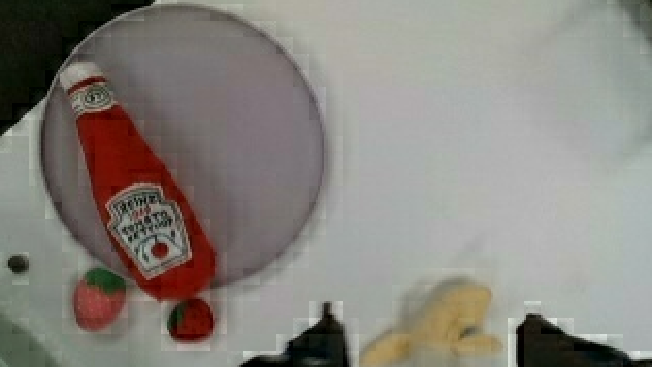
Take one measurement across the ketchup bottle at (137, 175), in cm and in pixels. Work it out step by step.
Actual span ~ 5.9 cm
Endpoints: (96, 201), (161, 162)
Span in pixels = sqrt((161 - 96)**2 + (201 - 162)**2) = 76 px
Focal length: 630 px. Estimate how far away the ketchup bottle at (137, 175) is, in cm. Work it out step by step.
Depth = focal length * actual span / span in pixels = 630 * 5.9 / 76 = 48.9 cm
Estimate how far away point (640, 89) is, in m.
0.582
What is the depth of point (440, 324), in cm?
56.9
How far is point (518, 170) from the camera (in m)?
0.573
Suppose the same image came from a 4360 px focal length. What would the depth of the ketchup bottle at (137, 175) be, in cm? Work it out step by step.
Depth = focal length * actual span / span in pixels = 4360 * 5.9 / 76 = 338.5 cm
